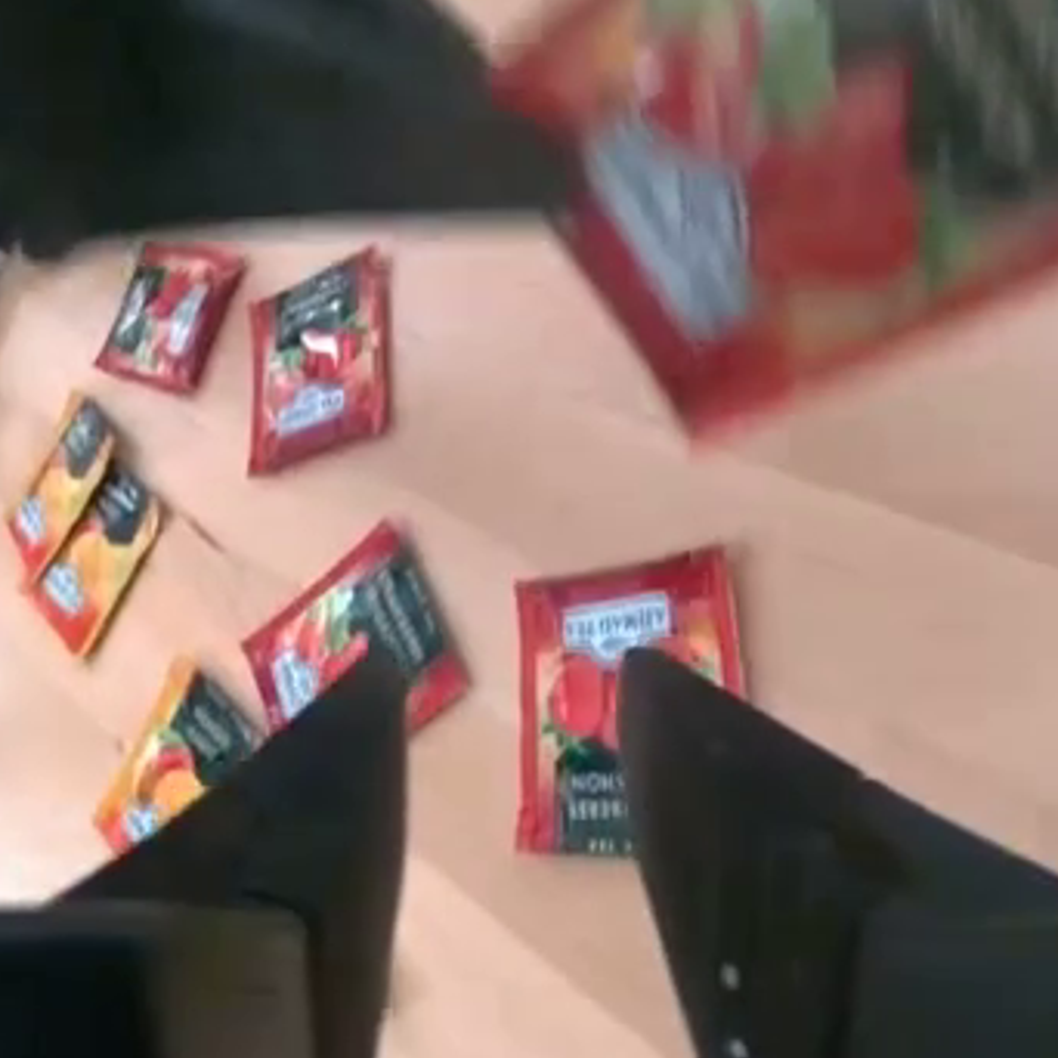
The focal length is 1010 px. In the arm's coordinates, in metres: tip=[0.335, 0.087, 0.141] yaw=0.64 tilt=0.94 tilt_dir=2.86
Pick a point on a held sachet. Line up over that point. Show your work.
Held sachet: at (877, 156)
Going straight down, the gripper lands at: (931, 783)
Offset right in the image ≈ 0.039 m (measured in the arm's xy plane; from this camera angle, the point appears left of the landing spot)
Offset up in the image ≈ 0.064 m
Image right, in the arm's axes = (cos(yaw), sin(yaw)) = (cos(0.64), sin(0.64)) = (0.802, 0.597)
Image up, in the arm's axes = (-sin(yaw), cos(yaw)) = (-0.597, 0.802)
Move = offset right * image right + offset up * image up = 0.039 * (0.802, 0.597) + 0.064 * (-0.597, 0.802) = (-0.007, 0.075) m
Goal = tip + move = (0.335, 0.087) + (-0.007, 0.075) = (0.328, 0.162) m
Distance to move = sqrt((-0.007)^2 + 0.075^2) = 0.075 m
Lined up before moving (within 0.02 m)? 0.075 >= 0.02, so no
